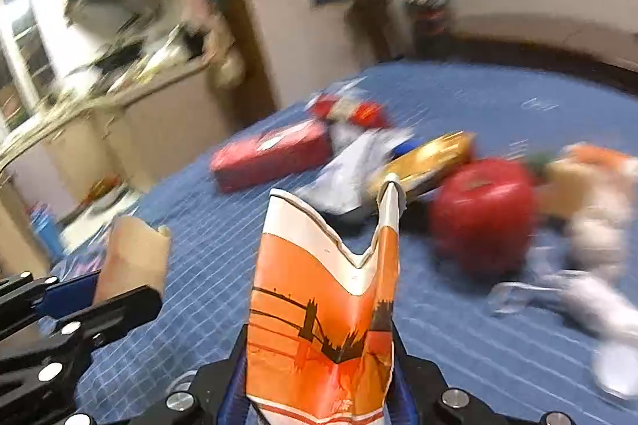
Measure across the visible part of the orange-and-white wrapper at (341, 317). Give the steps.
Real span ≈ 4.0 cm
Endpoints: (250, 311), (391, 321)
Apparent span = √((391 - 250)² + (321 - 311)²) = 141 px
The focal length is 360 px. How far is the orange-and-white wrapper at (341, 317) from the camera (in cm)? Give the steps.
Depth = focal length × real span / apparent span = 360 × 4.0 / 141 = 10.2 cm
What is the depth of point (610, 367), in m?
0.14
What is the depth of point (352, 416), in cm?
9.1
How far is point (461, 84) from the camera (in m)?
0.51
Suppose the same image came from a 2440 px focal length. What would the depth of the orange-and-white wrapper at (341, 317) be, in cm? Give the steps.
Depth = focal length × real span / apparent span = 2440 × 4.0 / 141 = 69.2 cm
